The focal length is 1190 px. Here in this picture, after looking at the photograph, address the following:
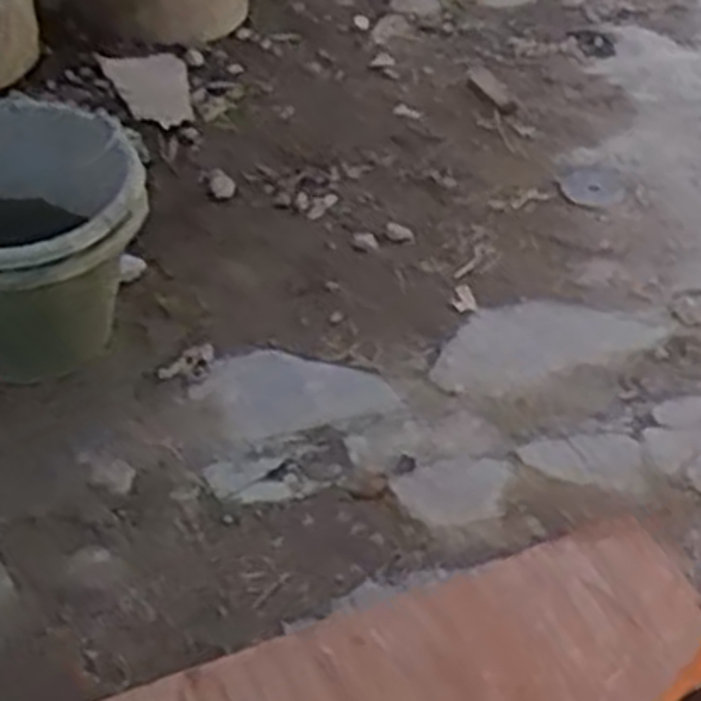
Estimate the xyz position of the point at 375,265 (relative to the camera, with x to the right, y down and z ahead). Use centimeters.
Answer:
(2.8, -9.2, 131.5)

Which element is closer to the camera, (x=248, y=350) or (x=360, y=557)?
(x=360, y=557)

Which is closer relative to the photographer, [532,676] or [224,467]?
[532,676]

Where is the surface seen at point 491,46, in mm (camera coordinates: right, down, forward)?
(198, -424, 1713)

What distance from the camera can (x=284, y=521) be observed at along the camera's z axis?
0.992m

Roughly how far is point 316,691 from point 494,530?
0.449 meters

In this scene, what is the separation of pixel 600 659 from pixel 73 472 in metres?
0.564

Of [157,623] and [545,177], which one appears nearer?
[157,623]

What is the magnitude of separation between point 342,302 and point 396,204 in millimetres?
202

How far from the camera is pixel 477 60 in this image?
167.9 cm

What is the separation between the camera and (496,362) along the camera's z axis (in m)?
1.194

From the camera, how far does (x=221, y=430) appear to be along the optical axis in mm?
1074

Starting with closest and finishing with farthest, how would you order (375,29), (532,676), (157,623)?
(532,676)
(157,623)
(375,29)

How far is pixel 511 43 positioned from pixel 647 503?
35.57 inches

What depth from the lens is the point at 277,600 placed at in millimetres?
920

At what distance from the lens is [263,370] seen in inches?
44.76

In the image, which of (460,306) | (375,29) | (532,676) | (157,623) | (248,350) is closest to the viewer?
(532,676)

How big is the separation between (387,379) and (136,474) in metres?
0.271

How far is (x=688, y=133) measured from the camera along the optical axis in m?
1.551

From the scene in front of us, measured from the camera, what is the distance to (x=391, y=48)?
1680 mm

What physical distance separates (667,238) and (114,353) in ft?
2.152

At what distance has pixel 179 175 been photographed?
139.9 cm

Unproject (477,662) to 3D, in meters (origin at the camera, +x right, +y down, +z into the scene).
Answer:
(0.063, 0.155, 0.579)
